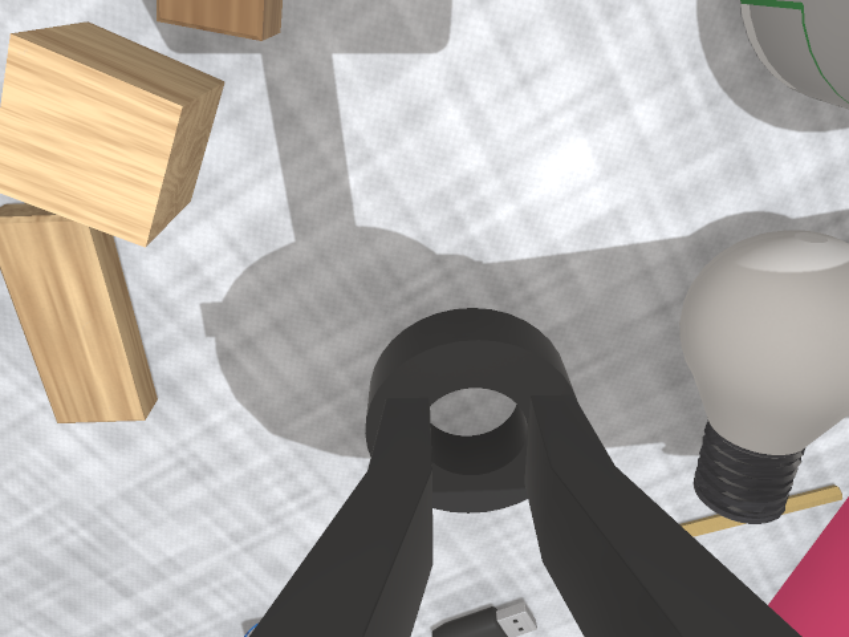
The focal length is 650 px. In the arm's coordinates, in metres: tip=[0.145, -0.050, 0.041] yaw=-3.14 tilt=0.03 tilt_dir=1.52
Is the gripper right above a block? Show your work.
Block: at (102, 129)
Where the gripper would land: (455, 266)
Error right in the image ~ -0.076 m
Error up in the image ~ 0.047 m
Image right, in the arm's axes = (cos(yaw), sin(yaw)) = (cos(-3.14), sin(-3.14)) = (-1.000, -0.002)
Image up, in the arm's axes = (-sin(yaw), cos(yaw)) = (0.002, -1.000)
Move = error right * image right + error up * image up = -0.076 * (-1.000, -0.002) + 0.047 * (0.002, -1.000) = (0.076, -0.047) m
New position = tip + move = (0.145, -0.050) + (0.076, -0.047) = (0.221, -0.097) m
Length of the move = sqrt(0.076**2 + (-0.047)**2) = 0.089 m
Lined up (within 0.02 m)? 0.089 >= 0.02, so no
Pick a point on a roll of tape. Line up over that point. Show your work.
Roll of tape: at (470, 362)
Where the gripper would land: (455, 266)
Error right in the image ~ 0.003 m
Error up in the image ~ -0.021 m
Image right, in the arm's axes = (cos(yaw), sin(yaw)) = (cos(-3.14), sin(-3.14)) = (-1.000, -0.002)
Image up, in the arm's axes = (-sin(yaw), cos(yaw)) = (0.002, -1.000)
Move = error right * image right + error up * image up = 0.003 * (-1.000, -0.002) + (-0.021) * (0.002, -1.000) = (-0.003, 0.021) m
New position = tip + move = (0.145, -0.050) + (-0.003, 0.021) = (0.142, -0.029) m
Length of the move = sqrt((-0.003)**2 + 0.021**2) = 0.021 m
Lined up to begin with (within 0.02 m)? 0.021 >= 0.02, so no
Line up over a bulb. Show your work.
Bulb: at (766, 364)
Where the gripper would land: (455, 266)
Error right in the image ~ 0.068 m
Error up in the image ~ -0.006 m
Image right, in the arm's axes = (cos(yaw), sin(yaw)) = (cos(-3.14), sin(-3.14)) = (-1.000, -0.002)
Image up, in the arm's axes = (-sin(yaw), cos(yaw)) = (0.002, -1.000)
Move = error right * image right + error up * image up = 0.068 * (-1.000, -0.002) + (-0.006) * (0.002, -1.000) = (-0.068, 0.006) m
New position = tip + move = (0.145, -0.050) + (-0.068, 0.006) = (0.077, -0.044) m
Length of the move = sqrt((-0.068)**2 + 0.006**2) = 0.068 m
Lined up to begin with (within 0.02 m)? 0.068 >= 0.02, so no
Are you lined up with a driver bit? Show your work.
Driver bit: at (792, 506)
Where the gripper would land: (455, 266)
Error right in the image ~ 0.117 m
Error up in the image ~ -0.090 m
Image right, in the arm's axes = (cos(yaw), sin(yaw)) = (cos(-3.14), sin(-3.14)) = (-1.000, -0.002)
Image up, in the arm's axes = (-sin(yaw), cos(yaw)) = (0.002, -1.000)
Move = error right * image right + error up * image up = 0.117 * (-1.000, -0.002) + (-0.090) * (0.002, -1.000) = (-0.117, 0.090) m
New position = tip + move = (0.145, -0.050) + (-0.117, 0.090) = (0.028, 0.040) m
Length of the move = sqrt((-0.117)**2 + 0.090**2) = 0.148 m
Lined up (within 0.02 m)? 0.148 >= 0.02, so no
